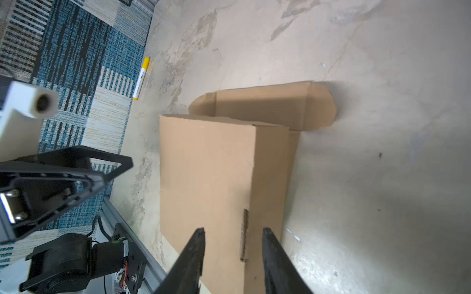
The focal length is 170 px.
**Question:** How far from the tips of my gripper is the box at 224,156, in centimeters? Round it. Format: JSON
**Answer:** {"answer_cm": 7}

